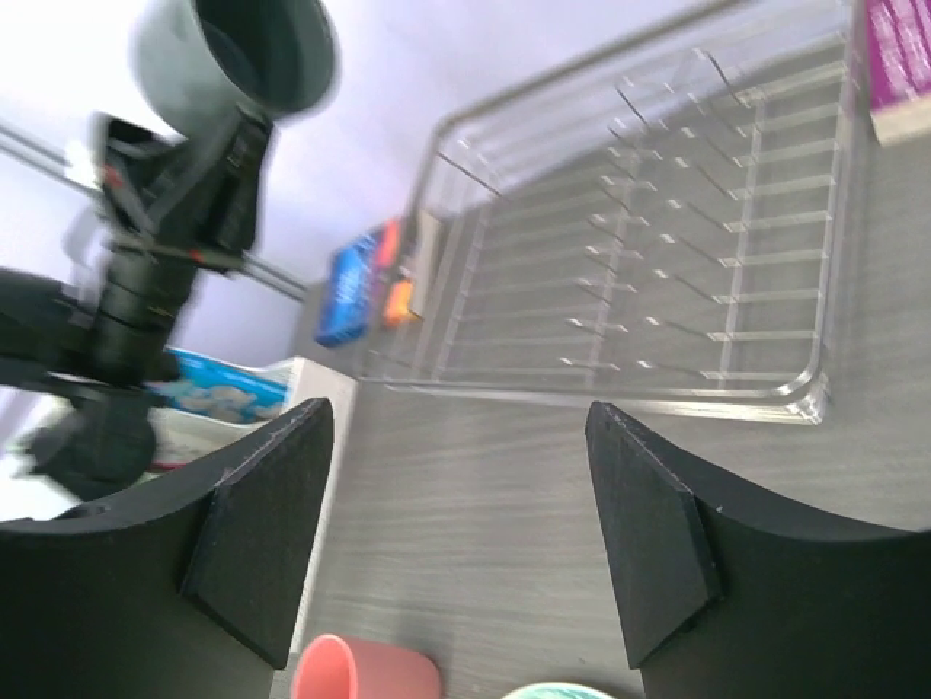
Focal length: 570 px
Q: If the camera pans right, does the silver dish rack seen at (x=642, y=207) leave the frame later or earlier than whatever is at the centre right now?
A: Later
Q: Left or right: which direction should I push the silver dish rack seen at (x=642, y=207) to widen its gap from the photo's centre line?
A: Right
